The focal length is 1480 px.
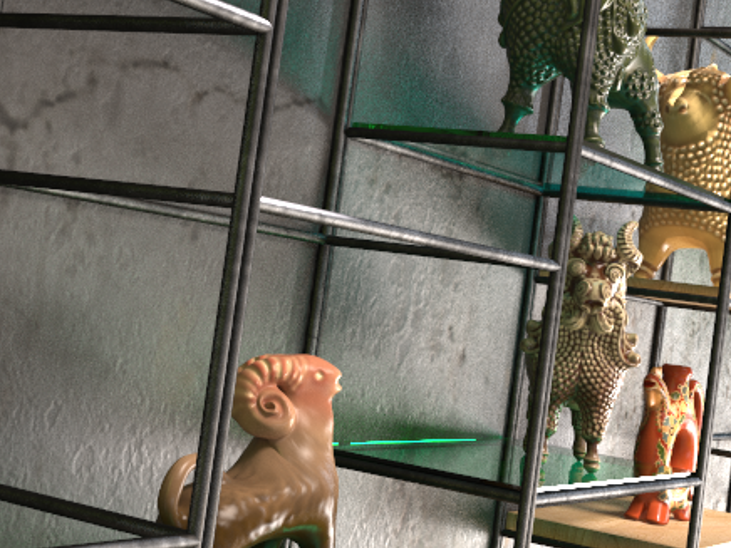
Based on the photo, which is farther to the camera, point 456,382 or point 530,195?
point 530,195

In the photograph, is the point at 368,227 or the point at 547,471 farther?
the point at 547,471

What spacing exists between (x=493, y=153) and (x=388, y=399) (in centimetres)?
31

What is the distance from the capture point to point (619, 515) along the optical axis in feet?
6.84

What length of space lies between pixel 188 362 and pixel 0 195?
287 millimetres

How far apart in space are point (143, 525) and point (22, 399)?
0.84 ft

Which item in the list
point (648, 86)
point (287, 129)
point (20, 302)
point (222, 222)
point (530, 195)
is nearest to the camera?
point (20, 302)

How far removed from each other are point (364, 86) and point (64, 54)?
0.45m

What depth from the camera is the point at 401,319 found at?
169 cm

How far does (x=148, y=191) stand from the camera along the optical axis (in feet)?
3.34

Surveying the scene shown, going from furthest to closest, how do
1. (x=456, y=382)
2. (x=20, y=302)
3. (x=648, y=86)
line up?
(x=456, y=382) → (x=648, y=86) → (x=20, y=302)

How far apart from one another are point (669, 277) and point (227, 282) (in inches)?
60.5

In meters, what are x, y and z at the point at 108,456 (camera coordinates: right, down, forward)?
(-0.22, 0.16, 1.29)

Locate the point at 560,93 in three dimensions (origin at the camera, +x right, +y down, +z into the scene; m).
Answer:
(0.26, -0.24, 1.96)

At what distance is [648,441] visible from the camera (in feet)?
6.65

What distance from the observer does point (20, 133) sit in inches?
45.8

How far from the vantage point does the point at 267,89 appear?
97cm

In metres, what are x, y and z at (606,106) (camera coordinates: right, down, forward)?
(0.26, -0.18, 1.58)

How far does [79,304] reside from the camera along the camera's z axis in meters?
1.24

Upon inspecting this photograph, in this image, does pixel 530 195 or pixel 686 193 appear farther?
pixel 530 195

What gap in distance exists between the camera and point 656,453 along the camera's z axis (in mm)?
2021

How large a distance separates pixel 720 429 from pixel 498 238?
3.35 feet

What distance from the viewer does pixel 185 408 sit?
1.37 m
